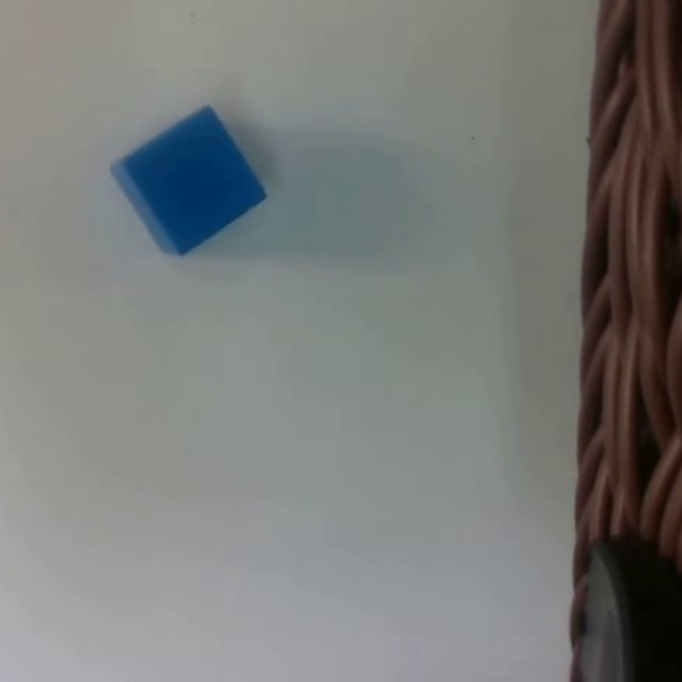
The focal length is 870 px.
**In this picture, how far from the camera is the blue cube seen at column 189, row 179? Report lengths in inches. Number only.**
9.6

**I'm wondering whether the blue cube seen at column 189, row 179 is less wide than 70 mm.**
Yes.

